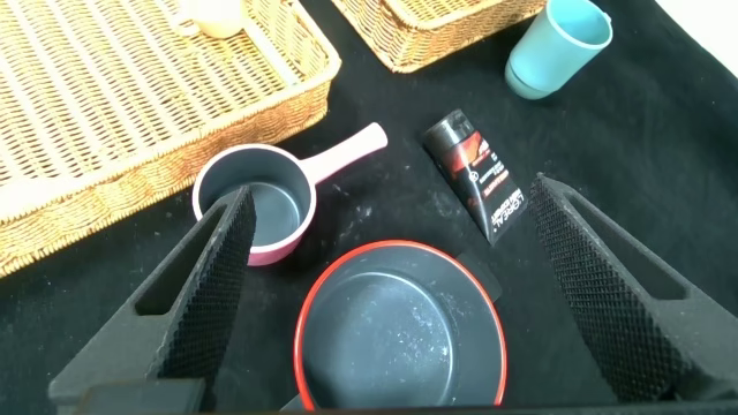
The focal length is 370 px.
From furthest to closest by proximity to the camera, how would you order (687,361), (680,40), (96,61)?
(680,40), (96,61), (687,361)

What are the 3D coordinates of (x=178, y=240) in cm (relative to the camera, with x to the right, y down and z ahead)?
(-14.8, 2.8, 30.0)

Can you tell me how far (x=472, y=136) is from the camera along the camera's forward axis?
359 mm

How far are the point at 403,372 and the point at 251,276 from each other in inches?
5.70

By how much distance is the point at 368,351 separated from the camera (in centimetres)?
30.0

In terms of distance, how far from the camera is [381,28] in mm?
403

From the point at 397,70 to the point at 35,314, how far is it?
0.392m

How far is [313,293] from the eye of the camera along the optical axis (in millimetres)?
242

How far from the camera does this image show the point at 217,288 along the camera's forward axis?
0.100 meters

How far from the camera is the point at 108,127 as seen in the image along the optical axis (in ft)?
1.036

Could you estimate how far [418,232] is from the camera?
0.353 m

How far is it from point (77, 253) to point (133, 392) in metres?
0.278

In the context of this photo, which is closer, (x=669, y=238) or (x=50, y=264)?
(x=50, y=264)

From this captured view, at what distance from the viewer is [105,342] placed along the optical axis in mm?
73

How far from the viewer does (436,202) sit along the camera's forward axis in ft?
1.218

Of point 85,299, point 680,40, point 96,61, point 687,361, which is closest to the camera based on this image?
point 687,361

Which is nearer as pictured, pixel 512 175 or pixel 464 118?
pixel 464 118

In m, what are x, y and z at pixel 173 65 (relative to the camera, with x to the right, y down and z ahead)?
(-0.182, -0.136, 0.357)

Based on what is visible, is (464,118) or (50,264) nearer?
(50,264)

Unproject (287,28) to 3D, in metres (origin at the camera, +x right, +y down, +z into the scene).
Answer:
(-0.071, -0.171, 0.357)

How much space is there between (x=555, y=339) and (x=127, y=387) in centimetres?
36.4

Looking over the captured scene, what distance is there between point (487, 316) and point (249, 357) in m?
0.178

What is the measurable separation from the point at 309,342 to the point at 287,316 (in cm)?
2.7
